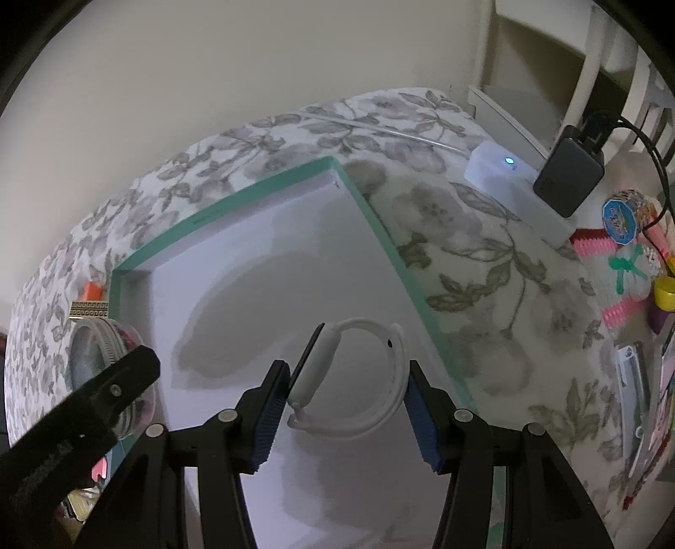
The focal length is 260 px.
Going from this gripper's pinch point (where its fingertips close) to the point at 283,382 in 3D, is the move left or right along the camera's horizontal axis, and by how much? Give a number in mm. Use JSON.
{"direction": "left", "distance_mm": 25}

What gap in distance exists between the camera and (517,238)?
17.6 centimetres

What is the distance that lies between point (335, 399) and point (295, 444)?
0.038m

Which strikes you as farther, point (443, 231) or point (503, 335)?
point (443, 231)

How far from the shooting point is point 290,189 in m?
0.198

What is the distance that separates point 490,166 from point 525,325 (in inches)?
5.31

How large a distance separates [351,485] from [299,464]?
0.034 meters

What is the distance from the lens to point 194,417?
0.486ft

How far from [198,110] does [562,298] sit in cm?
46.8

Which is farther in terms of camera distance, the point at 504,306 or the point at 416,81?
the point at 416,81

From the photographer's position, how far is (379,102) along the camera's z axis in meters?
0.268

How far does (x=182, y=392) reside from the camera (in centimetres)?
15.6

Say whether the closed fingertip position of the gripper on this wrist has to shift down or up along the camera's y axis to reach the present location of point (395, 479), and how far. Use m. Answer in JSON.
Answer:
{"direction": "down", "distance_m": 0.071}

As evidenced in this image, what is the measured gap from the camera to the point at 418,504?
0.380ft

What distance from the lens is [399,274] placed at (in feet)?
0.499

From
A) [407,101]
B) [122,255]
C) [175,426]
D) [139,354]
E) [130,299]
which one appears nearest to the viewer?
[139,354]

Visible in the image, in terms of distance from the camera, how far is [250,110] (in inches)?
10.86

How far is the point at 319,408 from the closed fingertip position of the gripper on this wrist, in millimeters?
37

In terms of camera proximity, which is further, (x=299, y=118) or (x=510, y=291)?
(x=299, y=118)

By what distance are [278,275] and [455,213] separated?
0.148 m

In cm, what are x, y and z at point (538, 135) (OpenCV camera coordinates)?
(43.3, -35.7, 36.4)

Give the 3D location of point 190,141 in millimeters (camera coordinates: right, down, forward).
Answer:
(-223, -230, 284)

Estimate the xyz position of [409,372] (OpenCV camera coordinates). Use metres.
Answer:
(0.029, 0.032, 0.105)

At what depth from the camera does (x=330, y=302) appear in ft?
0.557

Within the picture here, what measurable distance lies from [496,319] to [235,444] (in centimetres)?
16.8

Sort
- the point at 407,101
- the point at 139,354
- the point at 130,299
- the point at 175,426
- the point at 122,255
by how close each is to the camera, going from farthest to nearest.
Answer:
the point at 407,101
the point at 122,255
the point at 130,299
the point at 175,426
the point at 139,354

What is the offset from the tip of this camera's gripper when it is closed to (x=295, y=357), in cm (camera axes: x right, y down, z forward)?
(-3.0, 0.1, 2.9)
